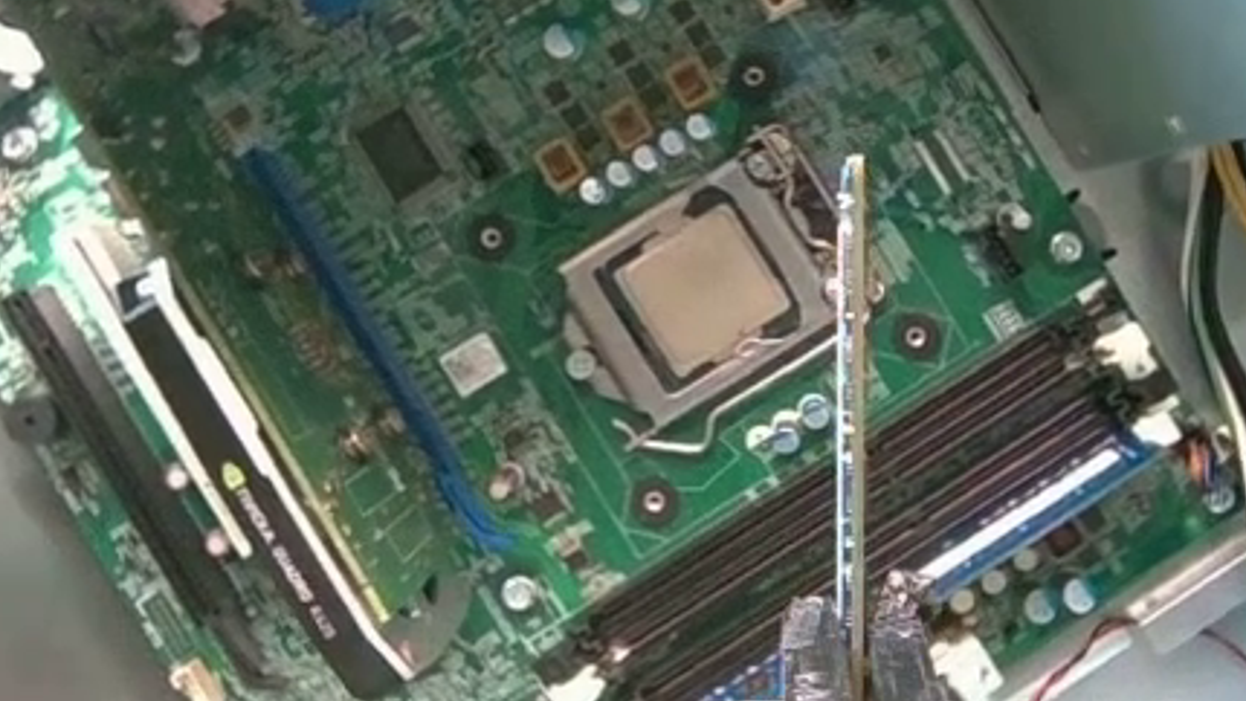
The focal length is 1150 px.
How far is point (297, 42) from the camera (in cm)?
27.8
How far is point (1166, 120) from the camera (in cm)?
22.2
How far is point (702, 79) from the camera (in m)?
0.274
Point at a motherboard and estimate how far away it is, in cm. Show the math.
Position in the image: (389, 294)
Edges: (99, 555), (967, 35)
Size in the image = √((967 - 99)² + (555 - 35)²) = 1012 px
Actual size ≈ 24.4 cm
Depth = focal length · actual size / size in the image = 1150 · 24.4 / 1012 = 27.7 cm
